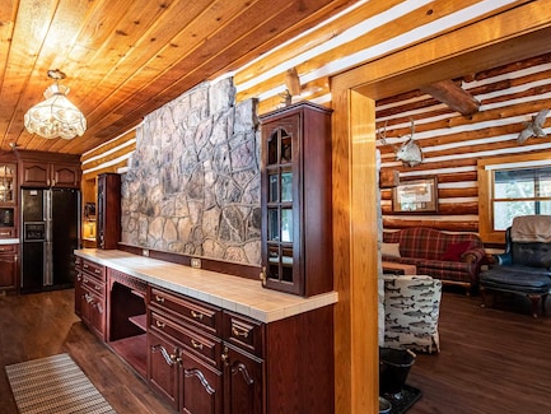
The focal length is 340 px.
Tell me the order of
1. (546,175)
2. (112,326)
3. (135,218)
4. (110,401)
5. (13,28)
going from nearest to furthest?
(13,28)
(110,401)
(112,326)
(135,218)
(546,175)

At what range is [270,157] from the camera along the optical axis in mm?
2255

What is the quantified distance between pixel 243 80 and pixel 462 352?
11.3ft

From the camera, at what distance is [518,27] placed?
157 centimetres

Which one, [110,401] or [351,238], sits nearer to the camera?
[351,238]

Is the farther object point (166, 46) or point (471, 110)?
point (471, 110)

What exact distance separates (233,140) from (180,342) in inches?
62.5

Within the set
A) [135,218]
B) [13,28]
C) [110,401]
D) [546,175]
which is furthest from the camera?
[546,175]

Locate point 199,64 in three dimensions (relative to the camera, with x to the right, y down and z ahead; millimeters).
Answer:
(-646, -1176, 2744)

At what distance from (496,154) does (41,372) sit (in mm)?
7455

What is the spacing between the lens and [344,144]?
6.87ft

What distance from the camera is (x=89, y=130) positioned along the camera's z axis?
4492 millimetres

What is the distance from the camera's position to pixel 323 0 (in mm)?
2051

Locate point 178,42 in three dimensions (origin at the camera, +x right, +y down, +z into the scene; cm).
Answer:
(-71, -118, 237)

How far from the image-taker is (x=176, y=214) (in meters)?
3.43

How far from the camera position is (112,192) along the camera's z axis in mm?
4500

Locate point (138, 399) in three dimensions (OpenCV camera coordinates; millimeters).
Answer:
(-1096, 1519, 2548)

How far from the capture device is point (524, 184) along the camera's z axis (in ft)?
21.3

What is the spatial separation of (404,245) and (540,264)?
2117 mm

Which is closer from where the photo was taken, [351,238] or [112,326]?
[351,238]

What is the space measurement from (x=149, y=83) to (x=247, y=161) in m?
1.32

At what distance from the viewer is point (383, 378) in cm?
271

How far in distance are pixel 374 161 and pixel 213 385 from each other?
1727 millimetres
